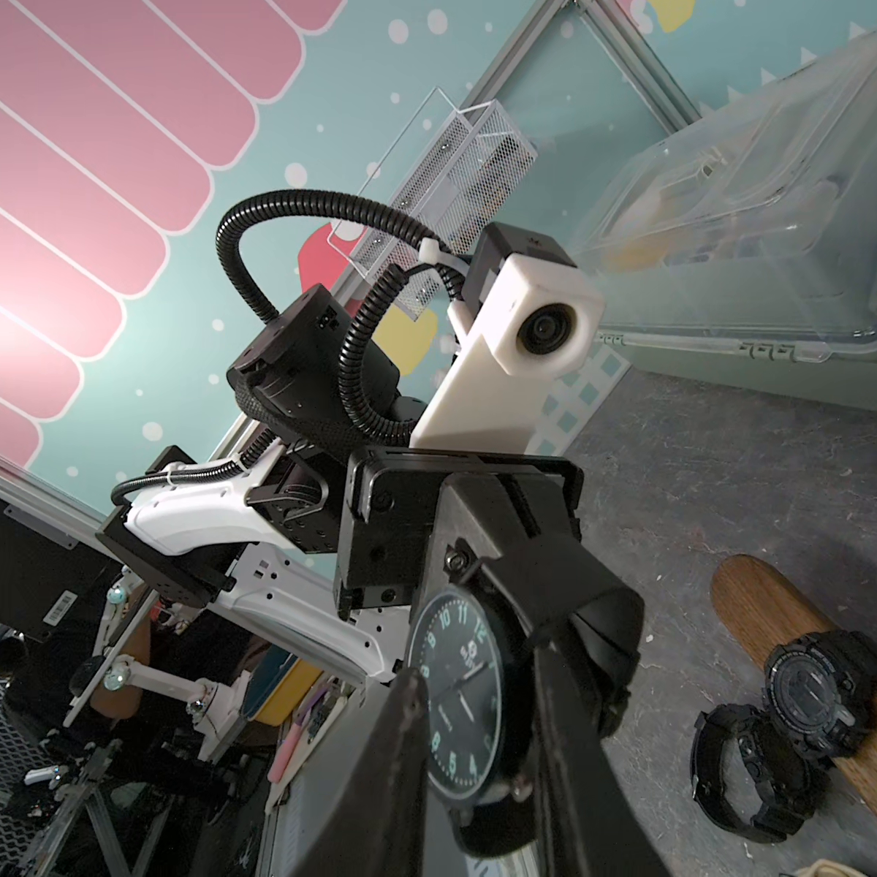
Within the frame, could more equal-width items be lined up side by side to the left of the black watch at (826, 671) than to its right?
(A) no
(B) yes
B
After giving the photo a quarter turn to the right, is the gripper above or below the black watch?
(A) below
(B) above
B
